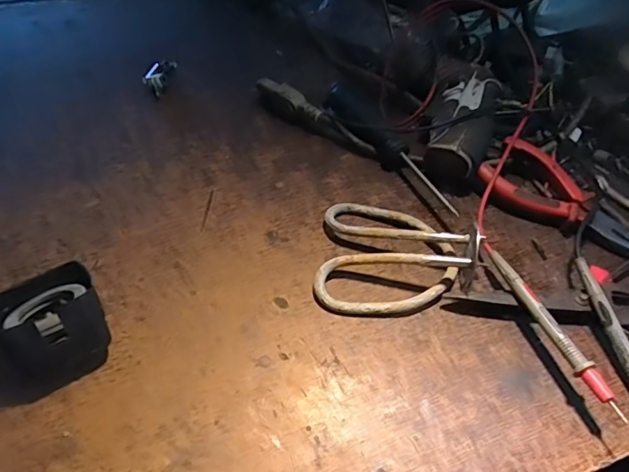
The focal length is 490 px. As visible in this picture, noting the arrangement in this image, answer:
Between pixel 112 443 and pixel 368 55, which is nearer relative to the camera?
pixel 112 443

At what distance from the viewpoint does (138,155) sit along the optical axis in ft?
1.301

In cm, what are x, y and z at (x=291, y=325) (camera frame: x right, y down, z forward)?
(-1.4, 5.6, 30.7)

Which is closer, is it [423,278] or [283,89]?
[423,278]

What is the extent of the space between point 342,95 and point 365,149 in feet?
0.212

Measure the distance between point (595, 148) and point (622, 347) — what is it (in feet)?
0.726

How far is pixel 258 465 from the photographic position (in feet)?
0.833

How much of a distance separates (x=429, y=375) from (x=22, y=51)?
1.582 feet

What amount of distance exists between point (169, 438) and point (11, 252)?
0.553 feet

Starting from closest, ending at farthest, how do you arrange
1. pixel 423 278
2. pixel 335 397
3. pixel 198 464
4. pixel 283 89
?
1. pixel 198 464
2. pixel 335 397
3. pixel 423 278
4. pixel 283 89

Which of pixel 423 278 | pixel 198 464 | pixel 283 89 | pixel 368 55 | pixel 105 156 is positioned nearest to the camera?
pixel 198 464

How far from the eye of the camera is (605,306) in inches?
12.16

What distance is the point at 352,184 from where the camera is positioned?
39.4 cm

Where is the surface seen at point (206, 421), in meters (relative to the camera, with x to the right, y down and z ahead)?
(-0.058, 0.100, 0.265)

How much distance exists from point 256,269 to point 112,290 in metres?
0.092

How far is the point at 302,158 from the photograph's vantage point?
1.343 ft

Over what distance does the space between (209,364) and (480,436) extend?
0.158m

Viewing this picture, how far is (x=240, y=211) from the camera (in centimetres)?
36.5

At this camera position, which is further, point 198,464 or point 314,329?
point 314,329

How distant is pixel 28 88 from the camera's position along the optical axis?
43.6 cm

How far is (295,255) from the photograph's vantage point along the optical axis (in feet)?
1.127

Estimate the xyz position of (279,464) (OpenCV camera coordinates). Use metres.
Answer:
(-0.018, 0.119, 0.255)

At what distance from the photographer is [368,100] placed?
0.446m
